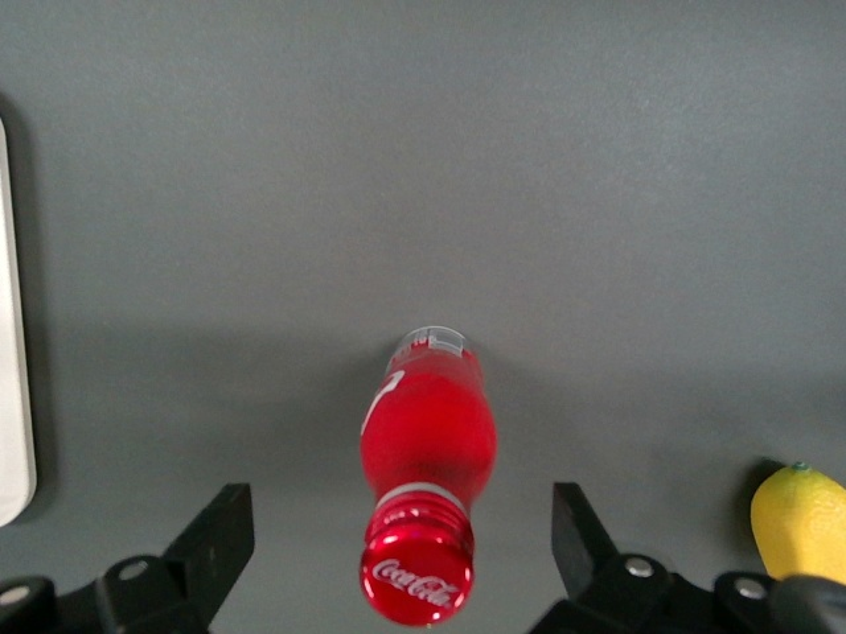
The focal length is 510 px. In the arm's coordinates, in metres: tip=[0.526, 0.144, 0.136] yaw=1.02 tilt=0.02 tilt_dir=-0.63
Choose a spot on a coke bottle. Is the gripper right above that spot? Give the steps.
Coke bottle: pixel (426, 449)
Where the gripper would land: (397, 492)
Offset right in the picture ≈ 0.009 m
Offset up in the picture ≈ 0.014 m
Picture right, in the arm's axes = (cos(yaw), sin(yaw)) = (cos(1.02), sin(1.02)) = (0.523, 0.852)
Picture up, in the arm's axes = (-sin(yaw), cos(yaw)) = (-0.852, 0.523)
Move = offset right · picture right + offset up · picture up = 0.009 · (0.523, 0.852) + 0.014 · (-0.852, 0.523) = (-0.007, 0.015) m
Target = tip + move = (0.526, 0.144) + (-0.007, 0.015) = (0.519, 0.159) m
Length of the move = √((-0.007)² + 0.015²) = 0.017 m
Lined up (within 0.02 m)? 0.017 < 0.02, so yes
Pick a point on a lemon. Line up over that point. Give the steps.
Lemon: pixel (803, 523)
Where the gripper would land: (397, 492)
Offset right in the picture ≈ 0.200 m
Offset up in the picture ≈ -0.073 m
Picture right, in the arm's axes = (cos(yaw), sin(yaw)) = (cos(1.02), sin(1.02)) = (0.523, 0.852)
Picture up, in the arm's axes = (-sin(yaw), cos(yaw)) = (-0.852, 0.523)
Move = offset right · picture right + offset up · picture up = 0.200 · (0.523, 0.852) + (-0.073) · (-0.852, 0.523) = (0.167, 0.132) m
Target = tip + move = (0.526, 0.144) + (0.167, 0.132) = (0.693, 0.276) m
Length of the move = √(0.167² + 0.132²) = 0.213 m
Already lined up (within 0.02 m)? 0.213 ≥ 0.02, so no
